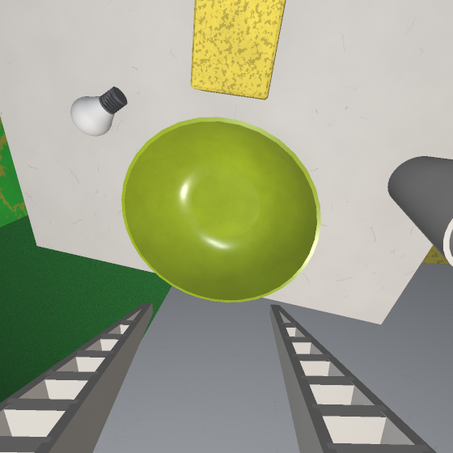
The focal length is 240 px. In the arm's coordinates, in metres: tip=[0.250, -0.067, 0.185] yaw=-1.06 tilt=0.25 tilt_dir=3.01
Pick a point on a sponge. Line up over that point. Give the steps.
Sponge: at (235, 46)
Going straight down, the gripper lands at: (239, 213)
Offset right in the image ≈ -0.004 m
Offset up in the image ≈ 0.143 m
Image right, in the arm's axes = (cos(yaw), sin(yaw)) = (cos(-1.06), sin(-1.06)) = (0.489, -0.872)
Image up, in the arm's axes = (-sin(yaw), cos(yaw)) = (0.872, 0.489)
Move = offset right * image right + offset up * image up = -0.004 * (0.489, -0.872) + 0.143 * (0.872, 0.489) = (0.123, 0.073) m
New position = tip + move = (0.250, -0.067) + (0.123, 0.073) = (0.373, 0.006) m
Length of the move = sqrt(0.123^2 + 0.073^2) = 0.143 m
Lined up already (within 0.02 m)? 0.143 >= 0.02, so no
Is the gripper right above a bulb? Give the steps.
Bulb: at (97, 112)
Going straight down, the gripper lands at: (239, 213)
Offset right in the image ≈ -0.128 m
Offset up in the image ≈ 0.101 m
Image right, in the arm's axes = (cos(yaw), sin(yaw)) = (cos(-1.06), sin(-1.06)) = (0.489, -0.872)
Image up, in the arm's axes = (-sin(yaw), cos(yaw)) = (0.872, 0.489)
Move = offset right * image right + offset up * image up = -0.128 * (0.489, -0.872) + 0.101 * (0.872, 0.489) = (0.025, 0.161) m
New position = tip + move = (0.250, -0.067) + (0.025, 0.161) = (0.275, 0.094) m
Length of the move = sqrt(0.025^2 + 0.161^2) = 0.163 m
Lined up (within 0.02 m)? 0.163 >= 0.02, so no
